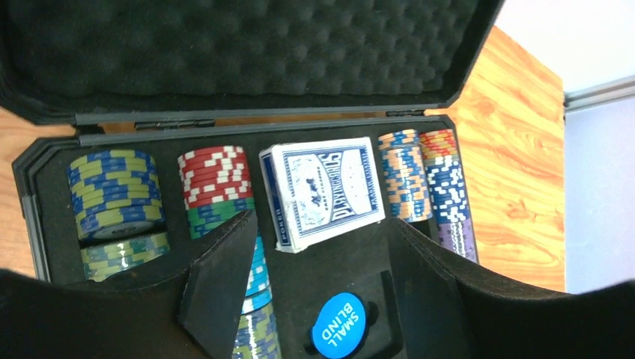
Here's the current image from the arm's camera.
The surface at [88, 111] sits 16cm from the camera.
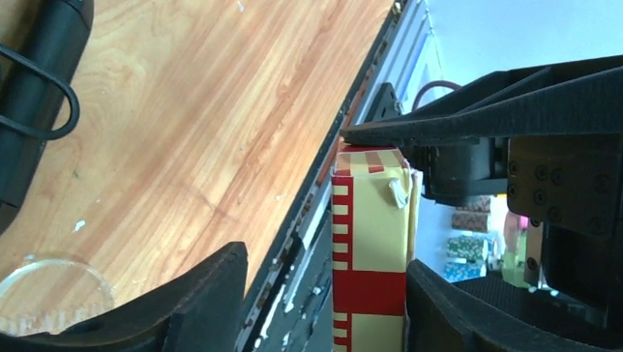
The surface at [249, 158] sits 32cm from the camera.
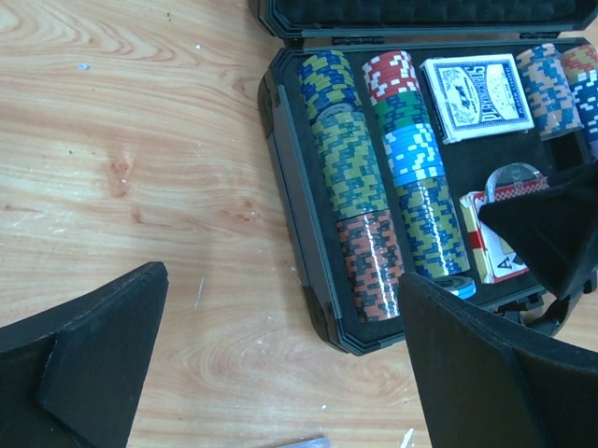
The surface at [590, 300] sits 41cm from the camera.
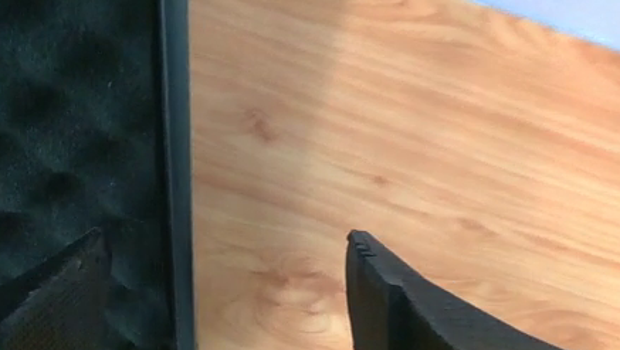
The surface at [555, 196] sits 28cm from the camera.
